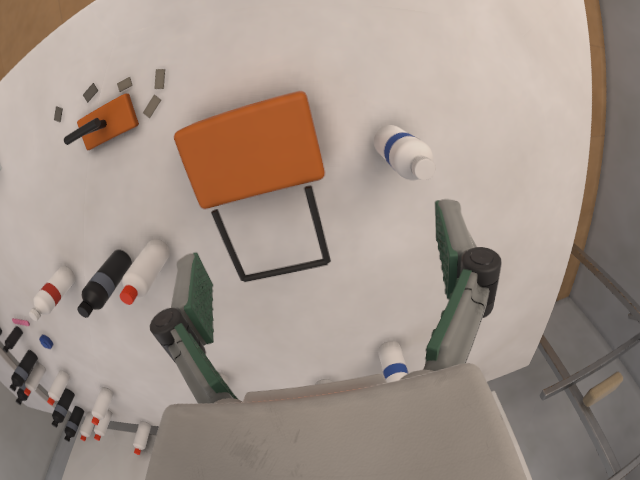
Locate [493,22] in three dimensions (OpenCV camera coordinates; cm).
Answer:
(30.6, -38.4, 37.1)

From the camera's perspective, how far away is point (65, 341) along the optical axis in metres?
0.732

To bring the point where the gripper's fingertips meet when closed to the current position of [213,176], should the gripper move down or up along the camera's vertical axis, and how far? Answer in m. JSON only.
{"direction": "up", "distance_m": 0.096}

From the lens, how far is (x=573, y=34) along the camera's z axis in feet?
1.177

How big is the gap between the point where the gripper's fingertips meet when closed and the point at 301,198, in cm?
38.4

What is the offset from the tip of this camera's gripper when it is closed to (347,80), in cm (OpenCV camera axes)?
(4.5, -25.7, 27.4)

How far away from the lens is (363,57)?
1.355 feet

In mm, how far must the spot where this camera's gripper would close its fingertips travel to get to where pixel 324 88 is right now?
371

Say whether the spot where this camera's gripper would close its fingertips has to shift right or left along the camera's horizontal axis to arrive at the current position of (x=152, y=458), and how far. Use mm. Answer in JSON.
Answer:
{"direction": "left", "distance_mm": 36}

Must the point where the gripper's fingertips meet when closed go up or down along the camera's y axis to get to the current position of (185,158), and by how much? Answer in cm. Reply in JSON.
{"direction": "up", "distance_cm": 12.1}

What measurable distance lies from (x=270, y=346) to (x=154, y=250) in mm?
379

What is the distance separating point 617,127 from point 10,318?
3106 millimetres

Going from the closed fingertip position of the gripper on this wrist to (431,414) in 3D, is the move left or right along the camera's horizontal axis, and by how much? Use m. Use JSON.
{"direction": "right", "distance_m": 0.023}

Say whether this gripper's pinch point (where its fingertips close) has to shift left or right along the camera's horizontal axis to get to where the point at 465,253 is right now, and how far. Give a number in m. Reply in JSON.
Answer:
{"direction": "right", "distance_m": 0.057}

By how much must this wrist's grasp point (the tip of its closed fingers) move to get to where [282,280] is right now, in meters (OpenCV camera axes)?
(-0.077, 0.081, 0.465)

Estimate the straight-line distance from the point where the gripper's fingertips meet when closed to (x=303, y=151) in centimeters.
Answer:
27.4

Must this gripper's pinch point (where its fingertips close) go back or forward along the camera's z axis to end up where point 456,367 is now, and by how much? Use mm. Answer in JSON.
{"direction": "back", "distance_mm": 103}

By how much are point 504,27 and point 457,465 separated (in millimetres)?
620

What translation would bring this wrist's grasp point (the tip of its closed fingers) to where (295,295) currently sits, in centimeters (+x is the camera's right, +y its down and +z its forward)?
(-5.2, 11.7, 48.7)

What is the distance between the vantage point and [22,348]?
0.778m
